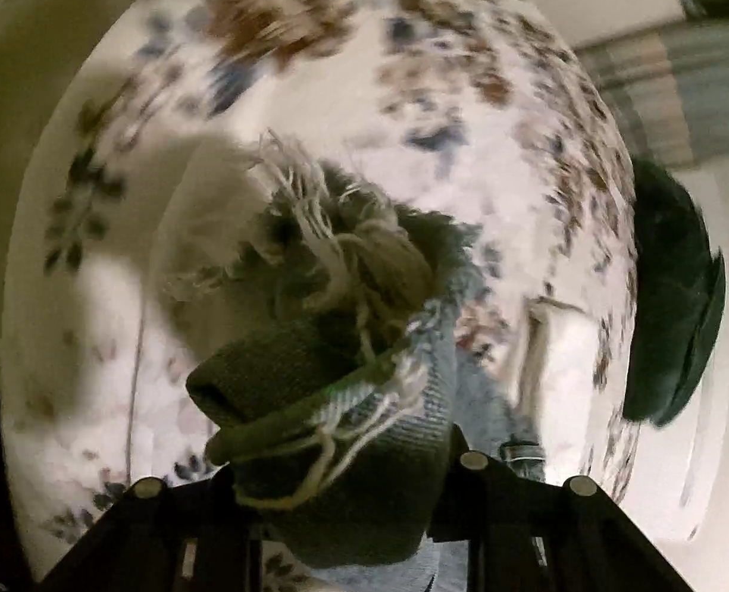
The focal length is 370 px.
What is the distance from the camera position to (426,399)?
7.8cm

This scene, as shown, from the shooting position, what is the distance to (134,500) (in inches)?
2.35

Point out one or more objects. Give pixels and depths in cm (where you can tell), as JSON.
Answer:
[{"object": "jeans", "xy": [349, 369]}, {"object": "bed", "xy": [418, 70], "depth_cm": 34.6}]

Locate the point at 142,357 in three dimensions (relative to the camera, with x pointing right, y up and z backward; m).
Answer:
(-0.146, -0.041, -0.206)

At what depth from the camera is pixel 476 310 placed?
383 mm

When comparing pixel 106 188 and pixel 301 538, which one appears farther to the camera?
pixel 106 188

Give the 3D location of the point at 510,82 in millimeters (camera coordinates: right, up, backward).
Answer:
(235, 342, -480)

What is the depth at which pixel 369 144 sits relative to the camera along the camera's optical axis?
0.992ft

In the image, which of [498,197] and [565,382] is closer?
[498,197]

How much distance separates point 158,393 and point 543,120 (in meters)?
0.69

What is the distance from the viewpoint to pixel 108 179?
187 millimetres

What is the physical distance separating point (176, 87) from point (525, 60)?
0.63 meters

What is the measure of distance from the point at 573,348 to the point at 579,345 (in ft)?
0.10

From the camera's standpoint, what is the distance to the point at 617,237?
833 millimetres

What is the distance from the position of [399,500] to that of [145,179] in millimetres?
237

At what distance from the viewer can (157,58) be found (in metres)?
0.20

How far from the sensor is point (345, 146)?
0.29m

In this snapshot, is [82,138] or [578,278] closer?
[82,138]
